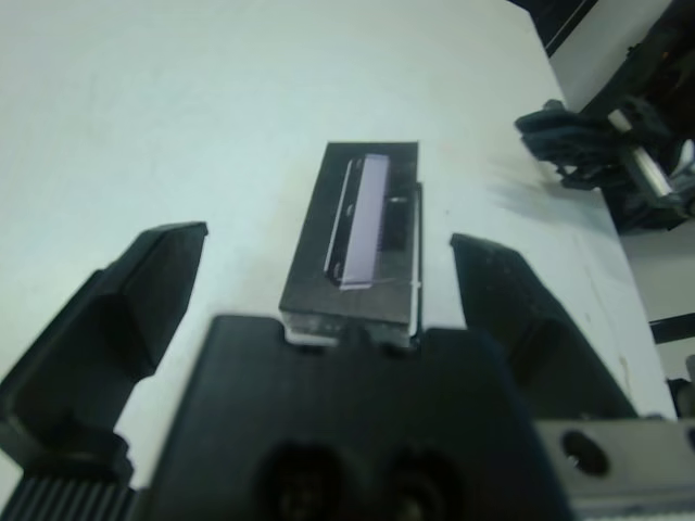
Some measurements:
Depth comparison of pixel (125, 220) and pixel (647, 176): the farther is pixel (647, 176).
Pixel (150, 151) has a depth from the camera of 19.7 centimetres.
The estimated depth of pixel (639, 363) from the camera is 21.8 centimetres.
